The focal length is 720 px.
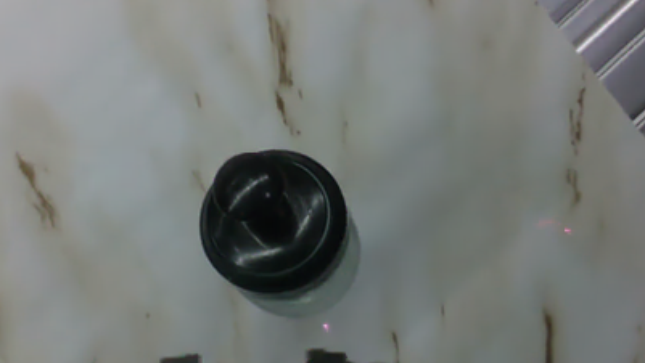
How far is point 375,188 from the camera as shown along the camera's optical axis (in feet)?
1.403

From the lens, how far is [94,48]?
0.383 m

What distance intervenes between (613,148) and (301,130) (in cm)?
19.1

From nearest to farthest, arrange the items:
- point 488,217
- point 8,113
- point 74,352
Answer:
1. point 8,113
2. point 74,352
3. point 488,217

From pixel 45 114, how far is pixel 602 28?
0.325 m

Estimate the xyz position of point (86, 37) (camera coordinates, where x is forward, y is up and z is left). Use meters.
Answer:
(0.381, 0.077, 0.127)

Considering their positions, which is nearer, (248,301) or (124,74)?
(124,74)

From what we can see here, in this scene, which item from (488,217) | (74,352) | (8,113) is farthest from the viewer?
(488,217)

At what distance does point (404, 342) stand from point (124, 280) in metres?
0.171

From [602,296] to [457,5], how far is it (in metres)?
0.202

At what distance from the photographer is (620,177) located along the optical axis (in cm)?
45.8

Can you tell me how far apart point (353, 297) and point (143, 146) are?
0.497ft

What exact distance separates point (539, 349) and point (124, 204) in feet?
0.878

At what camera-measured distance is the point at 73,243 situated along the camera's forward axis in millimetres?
396

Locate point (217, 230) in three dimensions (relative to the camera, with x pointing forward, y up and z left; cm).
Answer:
(30.1, -2.0, 4.4)

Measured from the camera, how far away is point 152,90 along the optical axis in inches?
15.46

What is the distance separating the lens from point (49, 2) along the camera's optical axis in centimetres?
37.4

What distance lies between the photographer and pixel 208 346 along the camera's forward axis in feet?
1.380

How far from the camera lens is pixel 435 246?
17.33 inches

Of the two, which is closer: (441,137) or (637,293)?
(441,137)

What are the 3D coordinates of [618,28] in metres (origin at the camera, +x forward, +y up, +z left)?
(0.446, 0.091, -0.175)

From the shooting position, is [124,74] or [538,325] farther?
[538,325]

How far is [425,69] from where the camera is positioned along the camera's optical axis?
16.64 inches
